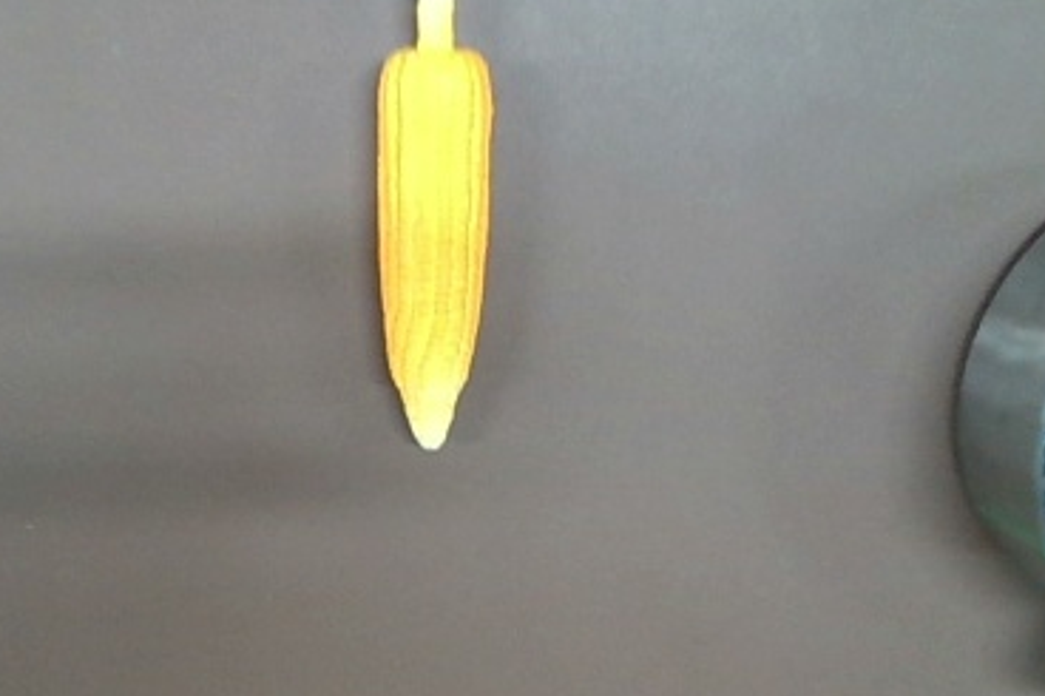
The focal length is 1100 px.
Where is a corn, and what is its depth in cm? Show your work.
Location: (435, 112)
Endpoints: (379, 211), (489, 211)
Span in the image = 489 - 379 = 110 px
Actual span ≈ 4.8 cm
Depth = focal length × actual span / span in the image = 1100 × 4.8 / 110 = 48.0 cm
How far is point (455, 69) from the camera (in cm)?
45.8
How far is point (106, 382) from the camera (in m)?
0.54
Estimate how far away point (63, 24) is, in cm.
48.9
